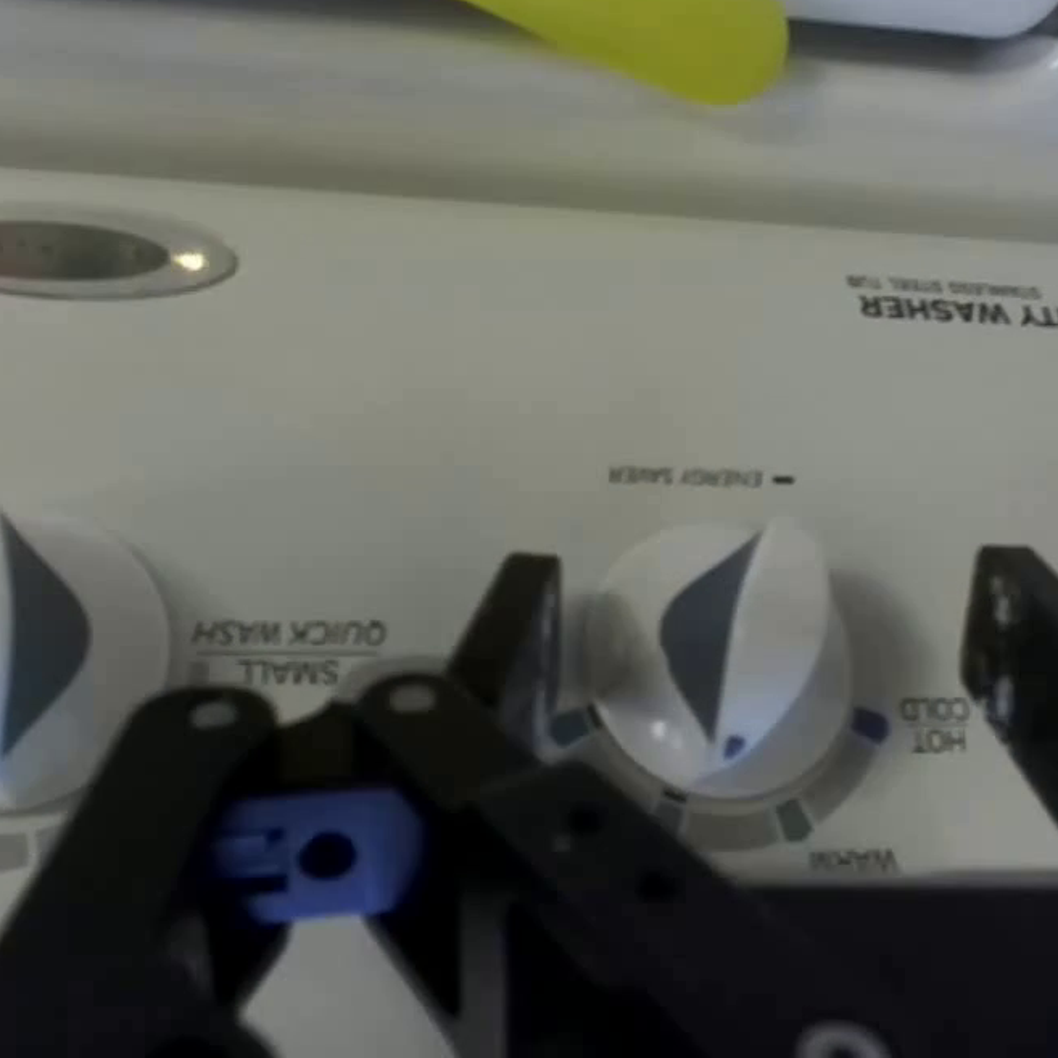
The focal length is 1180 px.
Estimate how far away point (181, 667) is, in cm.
15.8
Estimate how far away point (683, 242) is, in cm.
20.4
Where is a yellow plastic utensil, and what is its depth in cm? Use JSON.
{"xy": [641, 5], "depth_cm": 20.5}
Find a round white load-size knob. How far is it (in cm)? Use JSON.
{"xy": [720, 677], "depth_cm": 15.0}
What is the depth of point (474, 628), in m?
0.134
